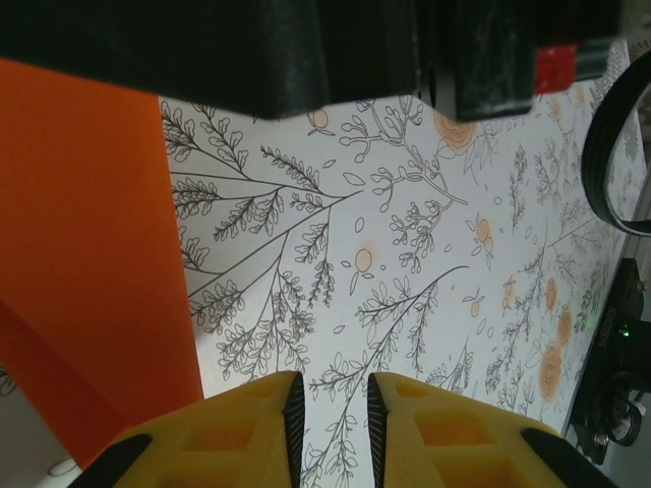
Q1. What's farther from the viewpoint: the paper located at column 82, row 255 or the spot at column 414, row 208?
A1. the spot at column 414, row 208

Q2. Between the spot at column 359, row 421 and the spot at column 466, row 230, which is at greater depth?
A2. the spot at column 466, row 230

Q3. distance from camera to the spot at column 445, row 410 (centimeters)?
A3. 7.0 cm

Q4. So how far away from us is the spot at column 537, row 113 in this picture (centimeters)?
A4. 26.2 cm

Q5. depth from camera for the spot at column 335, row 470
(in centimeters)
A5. 14.5 cm

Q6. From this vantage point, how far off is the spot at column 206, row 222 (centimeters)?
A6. 11.2 cm

